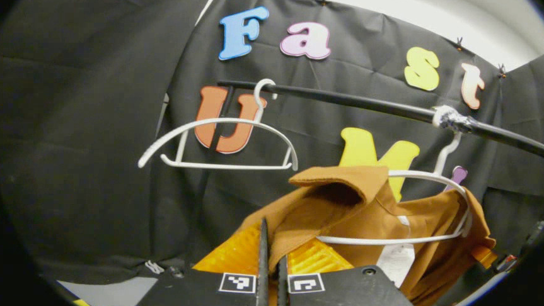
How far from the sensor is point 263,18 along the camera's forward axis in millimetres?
777

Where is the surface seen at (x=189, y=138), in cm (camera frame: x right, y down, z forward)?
(-37.4, -6.6, 85.7)

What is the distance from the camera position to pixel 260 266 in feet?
0.275

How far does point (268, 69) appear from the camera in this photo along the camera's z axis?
2.631ft

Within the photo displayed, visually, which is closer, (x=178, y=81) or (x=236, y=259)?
(x=236, y=259)

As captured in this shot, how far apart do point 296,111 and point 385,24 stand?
689mm

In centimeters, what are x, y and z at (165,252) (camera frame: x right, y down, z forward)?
(-60.2, 66.5, 90.9)

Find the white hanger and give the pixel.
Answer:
(428, 175)

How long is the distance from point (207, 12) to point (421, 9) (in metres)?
1.283

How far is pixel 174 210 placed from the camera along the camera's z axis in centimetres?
89.4

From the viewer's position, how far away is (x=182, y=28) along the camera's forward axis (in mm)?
754

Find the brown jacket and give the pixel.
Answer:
[357,216]

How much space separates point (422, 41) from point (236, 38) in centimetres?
92.5

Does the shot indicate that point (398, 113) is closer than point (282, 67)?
Yes

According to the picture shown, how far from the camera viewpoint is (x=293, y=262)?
88mm

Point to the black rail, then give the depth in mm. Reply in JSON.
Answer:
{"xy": [376, 107], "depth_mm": 220}

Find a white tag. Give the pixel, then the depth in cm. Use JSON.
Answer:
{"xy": [394, 267], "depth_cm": 17.1}

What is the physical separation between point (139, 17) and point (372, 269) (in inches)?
42.87

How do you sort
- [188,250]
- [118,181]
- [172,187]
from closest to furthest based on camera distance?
[188,250] < [118,181] < [172,187]

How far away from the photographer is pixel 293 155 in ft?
1.639

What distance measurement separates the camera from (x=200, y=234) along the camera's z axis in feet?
2.948
